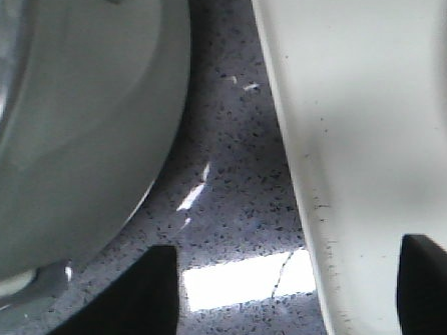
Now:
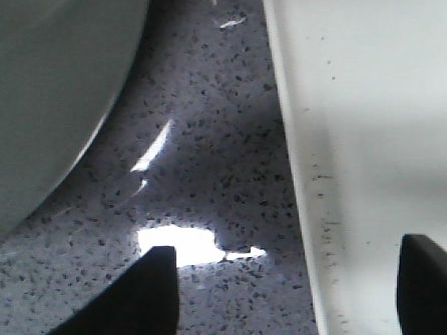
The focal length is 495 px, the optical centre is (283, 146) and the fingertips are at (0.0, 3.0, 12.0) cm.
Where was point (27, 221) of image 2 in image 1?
[103, 251]
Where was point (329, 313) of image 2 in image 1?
[333, 313]
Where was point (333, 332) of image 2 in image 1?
[337, 328]
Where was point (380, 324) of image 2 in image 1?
[376, 321]
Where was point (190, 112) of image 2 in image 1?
[220, 162]
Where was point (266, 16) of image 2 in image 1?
[271, 87]
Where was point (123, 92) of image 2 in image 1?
[172, 149]
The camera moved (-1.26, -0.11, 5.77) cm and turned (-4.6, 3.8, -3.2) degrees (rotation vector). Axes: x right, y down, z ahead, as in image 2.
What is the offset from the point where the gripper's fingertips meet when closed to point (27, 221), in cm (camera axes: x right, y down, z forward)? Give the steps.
Same point in image 1: (103, 251)
Lens distortion: small
Corrected for the turn = (103, 251) rotated by (4.6, -3.8, 3.2) degrees = (63, 201)
Parallax in x = 63 − 27 = 36 px
Pixels from centre = 63 − 283 = -220 px
Depth = (focal length × move right − pixels from centre × move ahead) / parallax = (495 × (-1.26) − (-220) × 5.77) / 36 = (-623.7 − (-1269.4)) / 36 = 645.7 / 36 = 17.9 cm
Right of the camera ≈ -9.1 cm
Down from the camera ≈ 2.7 cm
From the fingertips = (right, down, depth) − fingertips = (-9.1, 2.7, 17.9) − (0.0, 3.0, 12.0) = (-9.1, -0.3, 5.9) cm
Between the fingers? no
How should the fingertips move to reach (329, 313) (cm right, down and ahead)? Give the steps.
Same point in image 1: (333, 313)
Lens distortion: small
Corrected for the turn = (333, 313) rotated by (4.6, -3.8, 3.2) degrees = (291, 271)
Parallax in y = 271 − 313 = -42 px
Pixels from centre = 271 − 146 = 125 px
Depth = (focal length × move down − pixels from centre × move ahead) / parallax = (495 × (-0.11) − 125 × 5.77) / (-42) = (-54.45 − 721.25) / (-42) = -775.7 / (-42) = 18.5 cm
Right of the camera = (x − centre x) × depth / focal length = (329 − 283) × 18.5 / 495 = 1.7 cm
Down from the camera = (y − centre y) × depth / focal length = (313 − 146) × 18.5 / 495 = 6.2 cm
From the fingertips = (right, down, depth) − fingertips = (1.7, 6.2, 18.5) − (0.0, 3.0, 12.0) = (1.7, 3.2, 6.5) cm
Between the fingers? no
